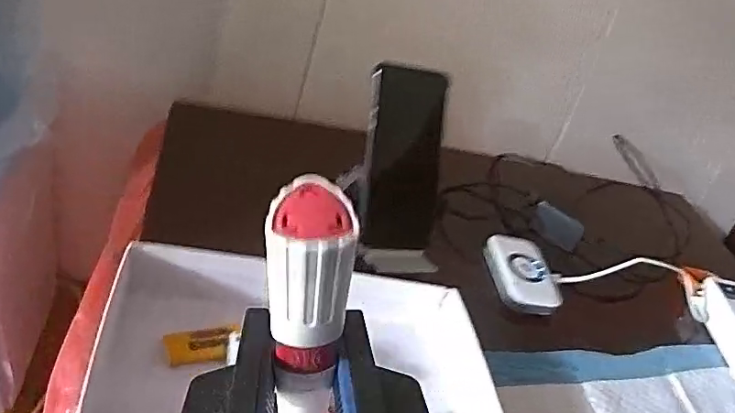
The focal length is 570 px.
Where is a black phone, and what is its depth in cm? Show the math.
Pixel: (403, 164)
Edge pixels: (395, 249), (411, 67)
Size in the image = √((411 − 395)² + (249 − 67)²) = 183 px
Real size ≈ 16.0 cm
Distance = focal length × real size / size in the image = 570 × 16.0 / 183 = 49.8 cm
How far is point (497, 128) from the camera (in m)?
0.765
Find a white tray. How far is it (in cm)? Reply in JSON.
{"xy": [142, 330], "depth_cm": 37.0}
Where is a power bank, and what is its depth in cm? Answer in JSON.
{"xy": [729, 330], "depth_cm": 48.1}
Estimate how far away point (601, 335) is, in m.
0.478
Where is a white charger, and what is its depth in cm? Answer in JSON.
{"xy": [521, 268], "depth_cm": 51.2}
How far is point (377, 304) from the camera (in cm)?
42.5
